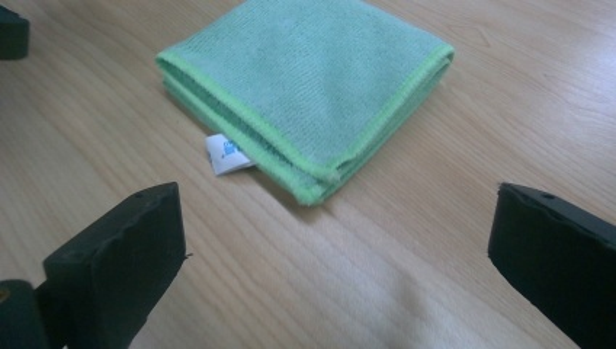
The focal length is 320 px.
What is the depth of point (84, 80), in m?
0.197
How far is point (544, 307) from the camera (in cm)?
7.4
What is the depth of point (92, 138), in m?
0.175
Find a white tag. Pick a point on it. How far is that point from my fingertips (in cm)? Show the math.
Where the fingertips would meet: at (332, 192), depth ≈ 11.2 cm
White tag: at (230, 160), depth ≈ 15.5 cm
Forward = object depth - fingertip depth = 15.5 - 11.2 = 4.3 cm
Right of the fingertips ≈ -4.7 cm
Down from the fingertips ≈ -1.3 cm
Total distance = √(forward² + right² + down²) = √(4.3² + (-4.7)² + (-1.3)²) = 6.5 cm
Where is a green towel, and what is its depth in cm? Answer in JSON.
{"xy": [304, 76], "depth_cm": 16.5}
